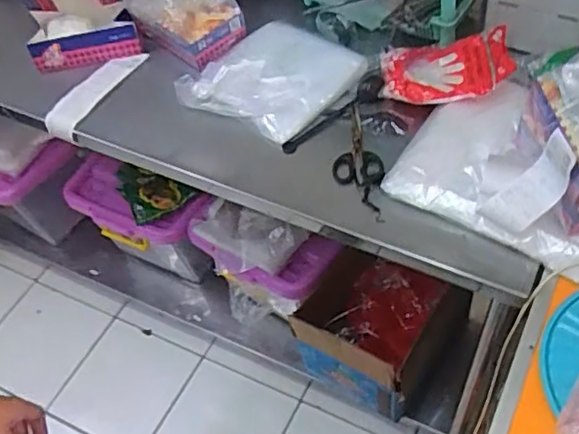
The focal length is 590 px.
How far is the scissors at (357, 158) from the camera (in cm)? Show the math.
Edges: (357, 105), (337, 184)
Actual span across the line of sight ≈ 12.0 cm
Span in the image = √((357 − 337)² + (184 − 105)²) = 81 px
Depth = focal length × actual span ÷ span in the image = 590 × 12.0 ÷ 81 = 87.4 cm
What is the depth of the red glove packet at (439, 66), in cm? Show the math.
Edges: (380, 92), (515, 61)
Actual span across the line of sight ≈ 21.3 cm
Span in the image = √((515 − 380)² + (92 − 61)²) = 139 px
Depth = focal length × actual span ÷ span in the image = 590 × 21.3 ÷ 139 = 90.4 cm
